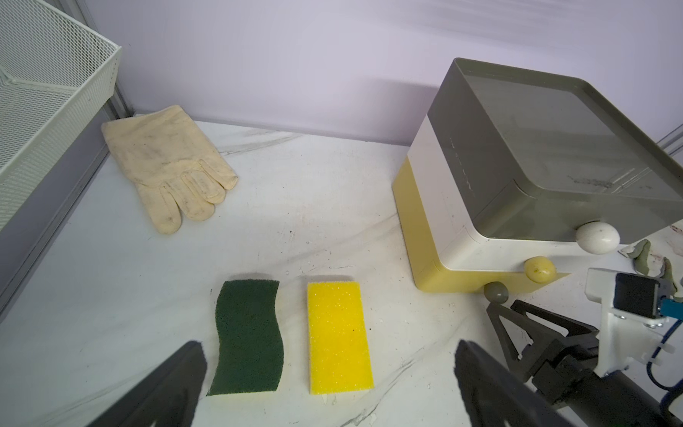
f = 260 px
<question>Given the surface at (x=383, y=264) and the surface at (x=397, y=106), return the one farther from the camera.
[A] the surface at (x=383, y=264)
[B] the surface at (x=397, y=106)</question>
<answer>[B] the surface at (x=397, y=106)</answer>
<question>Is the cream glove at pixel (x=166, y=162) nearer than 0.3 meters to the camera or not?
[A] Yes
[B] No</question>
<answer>[B] No</answer>
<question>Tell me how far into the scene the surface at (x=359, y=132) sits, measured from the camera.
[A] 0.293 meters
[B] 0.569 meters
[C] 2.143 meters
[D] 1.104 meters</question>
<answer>[B] 0.569 meters</answer>
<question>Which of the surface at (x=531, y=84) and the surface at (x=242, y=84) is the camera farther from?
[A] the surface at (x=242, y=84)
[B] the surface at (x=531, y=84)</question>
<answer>[A] the surface at (x=242, y=84)</answer>
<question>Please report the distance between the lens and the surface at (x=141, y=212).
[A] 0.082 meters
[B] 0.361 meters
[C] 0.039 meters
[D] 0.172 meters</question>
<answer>[B] 0.361 meters</answer>
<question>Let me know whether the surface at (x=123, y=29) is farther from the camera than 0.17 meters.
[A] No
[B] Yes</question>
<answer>[B] Yes</answer>
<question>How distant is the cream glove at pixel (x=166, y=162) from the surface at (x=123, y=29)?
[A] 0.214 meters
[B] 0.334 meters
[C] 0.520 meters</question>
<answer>[A] 0.214 meters</answer>
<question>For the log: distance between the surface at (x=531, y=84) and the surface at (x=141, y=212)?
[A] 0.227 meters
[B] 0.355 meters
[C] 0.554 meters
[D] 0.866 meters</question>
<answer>[C] 0.554 meters</answer>
